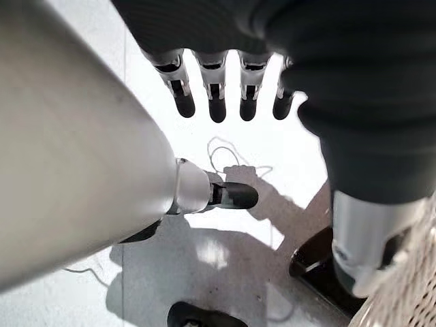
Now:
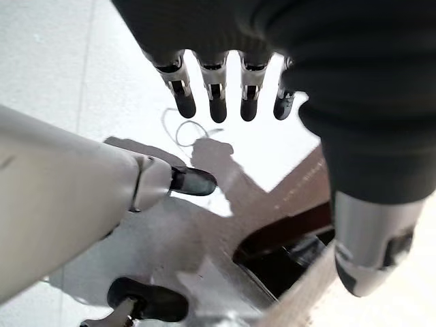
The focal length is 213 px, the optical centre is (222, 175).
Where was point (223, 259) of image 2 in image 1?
[279, 275]
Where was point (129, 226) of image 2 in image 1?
[179, 249]
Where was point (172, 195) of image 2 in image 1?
[214, 210]
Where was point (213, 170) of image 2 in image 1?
[252, 182]
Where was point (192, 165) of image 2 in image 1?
[231, 181]
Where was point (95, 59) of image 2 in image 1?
hidden
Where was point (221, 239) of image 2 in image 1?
[272, 253]
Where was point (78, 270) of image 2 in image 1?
[136, 299]
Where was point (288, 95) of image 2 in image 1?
on the gripper
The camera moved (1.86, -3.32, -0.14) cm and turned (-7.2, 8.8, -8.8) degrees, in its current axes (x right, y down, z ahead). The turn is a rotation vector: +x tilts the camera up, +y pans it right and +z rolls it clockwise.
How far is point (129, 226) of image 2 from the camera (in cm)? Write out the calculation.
Match in image 1: (179, 249)
Lens distortion: small
Without the rotation = (179, 249) rotated by (7.2, -8.8, 8.8) degrees = (137, 213)
Disparity in y = 213 − 226 = -13 px
Pixels from centre = 213 − 175 = 38 px
Depth = (focal length × move down − pixels from centre × move ahead) ÷ disparity = (213 × (-3.32) − 38 × (-0.14)) ÷ (-13) = (-707.16 − (-5.32)) ÷ (-13) = -701.84 ÷ (-13) = 54.0 cm
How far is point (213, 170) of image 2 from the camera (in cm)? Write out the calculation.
Match in image 1: (252, 182)
Lens distortion: small
Without the rotation = (252, 182) rotated by (7.2, -8.8, 8.8) degrees = (220, 157)
Disparity in y = 157 − 170 = -13 px
Pixels from centre = 157 − 175 = -18 px
Depth = (focal length × move down − pixels from centre × move ahead) ÷ disparity = (213 × (-3.32) − (-18) × (-0.14)) ÷ (-13) = (-707.16 − 2.52) ÷ (-13) = -709.68 ÷ (-13) = 54.6 cm
